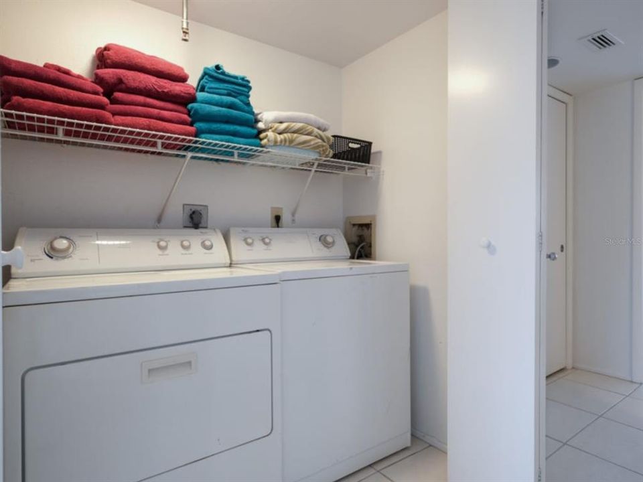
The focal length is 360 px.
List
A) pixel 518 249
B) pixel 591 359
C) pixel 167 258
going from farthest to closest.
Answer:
pixel 591 359 > pixel 167 258 > pixel 518 249

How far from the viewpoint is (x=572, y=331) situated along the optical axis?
7.61 feet

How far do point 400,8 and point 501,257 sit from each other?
51.1 inches

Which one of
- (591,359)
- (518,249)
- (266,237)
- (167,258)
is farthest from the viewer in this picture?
(591,359)

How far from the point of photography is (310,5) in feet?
5.65

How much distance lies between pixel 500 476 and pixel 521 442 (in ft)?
0.57

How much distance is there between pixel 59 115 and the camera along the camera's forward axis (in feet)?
4.04

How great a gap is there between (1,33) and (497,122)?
1.93 meters

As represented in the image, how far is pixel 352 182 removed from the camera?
233 cm

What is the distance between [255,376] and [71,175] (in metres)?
1.16

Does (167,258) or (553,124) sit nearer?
(167,258)

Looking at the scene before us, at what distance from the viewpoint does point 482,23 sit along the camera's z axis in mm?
1354

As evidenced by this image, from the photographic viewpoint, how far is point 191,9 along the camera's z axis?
5.72 ft

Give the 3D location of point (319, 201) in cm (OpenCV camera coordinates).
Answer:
(-2, -25, 230)

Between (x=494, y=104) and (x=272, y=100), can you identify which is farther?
(x=272, y=100)

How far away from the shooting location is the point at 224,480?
4.06 feet

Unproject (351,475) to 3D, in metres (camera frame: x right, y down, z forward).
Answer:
(0.14, 1.07, 1.64)

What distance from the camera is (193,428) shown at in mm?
1182

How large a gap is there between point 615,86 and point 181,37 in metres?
2.51

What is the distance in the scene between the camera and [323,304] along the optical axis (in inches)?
59.3

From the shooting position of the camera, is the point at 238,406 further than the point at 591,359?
No

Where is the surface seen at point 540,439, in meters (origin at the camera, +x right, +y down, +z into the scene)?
(0.74, 0.67, 1.22)

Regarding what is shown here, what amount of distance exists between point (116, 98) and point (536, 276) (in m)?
1.67
